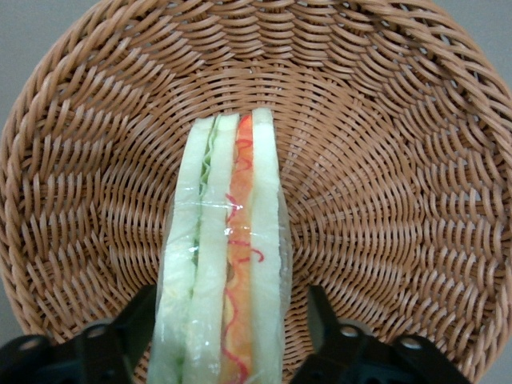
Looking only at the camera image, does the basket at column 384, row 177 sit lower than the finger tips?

no

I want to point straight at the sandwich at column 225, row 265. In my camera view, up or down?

up

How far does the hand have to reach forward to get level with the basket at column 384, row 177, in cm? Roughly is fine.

4

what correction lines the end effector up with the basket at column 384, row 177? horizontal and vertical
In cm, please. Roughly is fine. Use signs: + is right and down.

(9, -6)

